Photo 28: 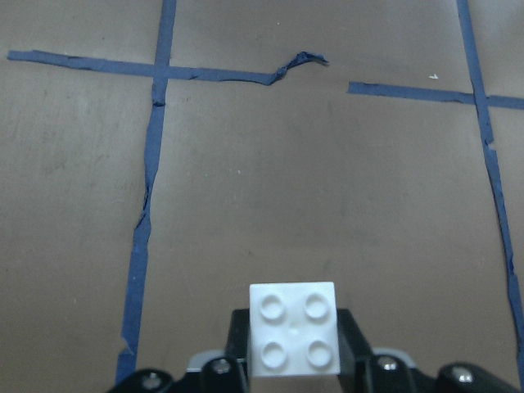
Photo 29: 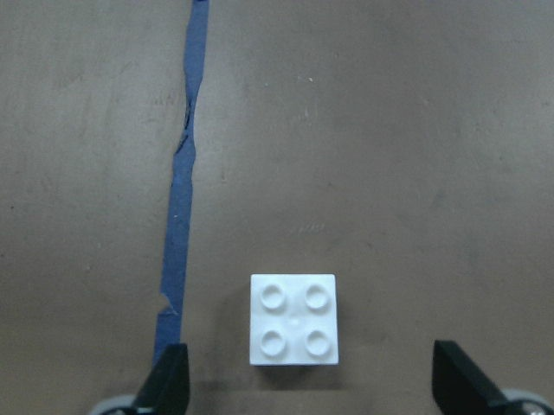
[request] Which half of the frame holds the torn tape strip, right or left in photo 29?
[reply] Left.
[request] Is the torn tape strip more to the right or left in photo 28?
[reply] Right.
